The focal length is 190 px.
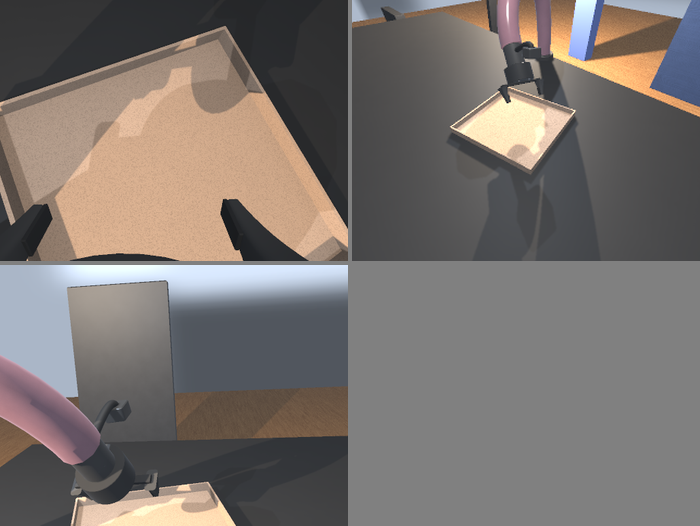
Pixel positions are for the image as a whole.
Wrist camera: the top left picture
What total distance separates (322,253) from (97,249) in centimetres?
21.6

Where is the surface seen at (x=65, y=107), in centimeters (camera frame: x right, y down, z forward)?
(-10.7, -2.2, 17.8)

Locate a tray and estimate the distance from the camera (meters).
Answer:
[160, 161], 0.189 meters

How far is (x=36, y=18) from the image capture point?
195mm

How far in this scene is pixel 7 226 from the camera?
0.15 meters

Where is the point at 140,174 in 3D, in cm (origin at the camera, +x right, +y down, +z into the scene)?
(-3.2, 4.2, 18.1)

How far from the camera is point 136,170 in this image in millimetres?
181

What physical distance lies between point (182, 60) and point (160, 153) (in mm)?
109

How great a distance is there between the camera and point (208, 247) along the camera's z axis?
0.18 meters

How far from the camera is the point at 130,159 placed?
0.598 ft

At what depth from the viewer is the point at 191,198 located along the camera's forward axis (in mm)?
188

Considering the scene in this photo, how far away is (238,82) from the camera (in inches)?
9.10

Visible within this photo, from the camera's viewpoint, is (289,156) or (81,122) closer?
(81,122)

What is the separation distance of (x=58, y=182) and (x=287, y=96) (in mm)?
268

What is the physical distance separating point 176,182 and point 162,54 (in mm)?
135

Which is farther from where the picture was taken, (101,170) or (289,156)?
(289,156)

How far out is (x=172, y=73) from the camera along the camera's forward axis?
21.4 centimetres
